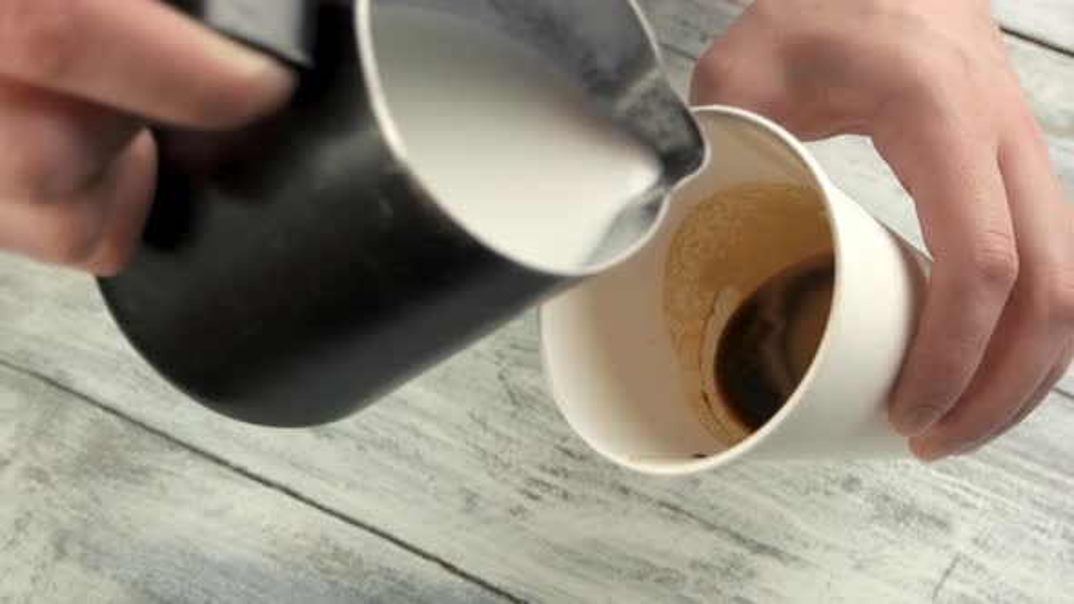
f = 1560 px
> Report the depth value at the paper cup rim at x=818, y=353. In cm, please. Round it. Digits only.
36
